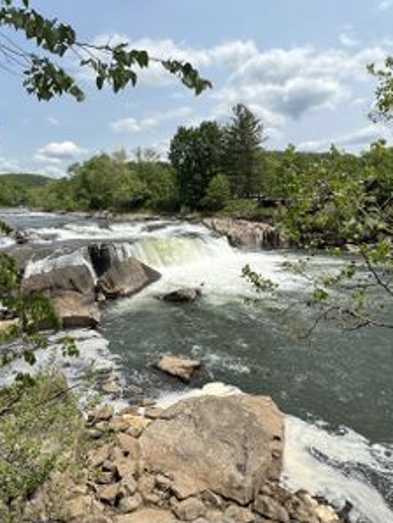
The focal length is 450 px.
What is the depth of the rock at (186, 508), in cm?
509.8
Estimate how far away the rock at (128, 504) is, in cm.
511.7
